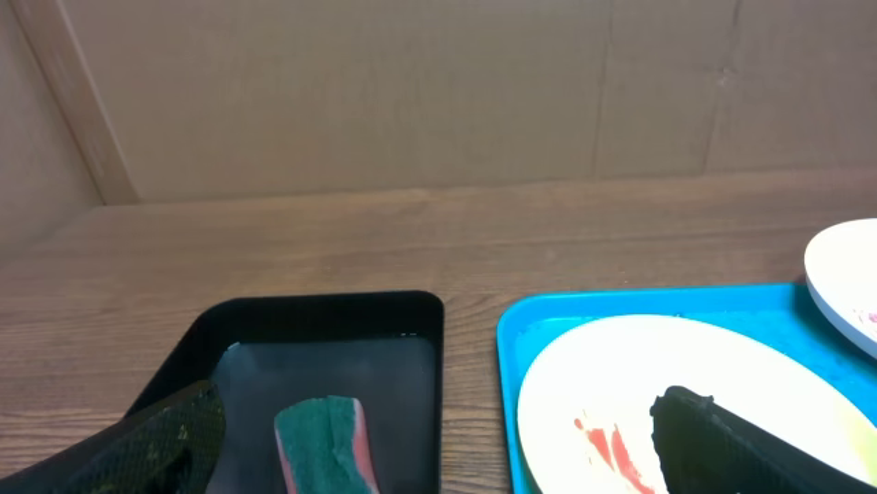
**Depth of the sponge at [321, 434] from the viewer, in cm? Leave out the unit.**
24.8

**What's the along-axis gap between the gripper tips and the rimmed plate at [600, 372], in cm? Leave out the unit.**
16.0

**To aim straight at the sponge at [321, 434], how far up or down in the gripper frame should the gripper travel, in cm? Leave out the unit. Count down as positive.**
+13.0

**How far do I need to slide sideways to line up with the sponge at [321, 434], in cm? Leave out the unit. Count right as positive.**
-6.6

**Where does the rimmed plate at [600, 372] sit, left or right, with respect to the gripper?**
right

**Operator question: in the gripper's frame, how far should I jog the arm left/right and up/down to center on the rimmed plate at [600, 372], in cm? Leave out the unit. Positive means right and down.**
(+10.8, +13.3)

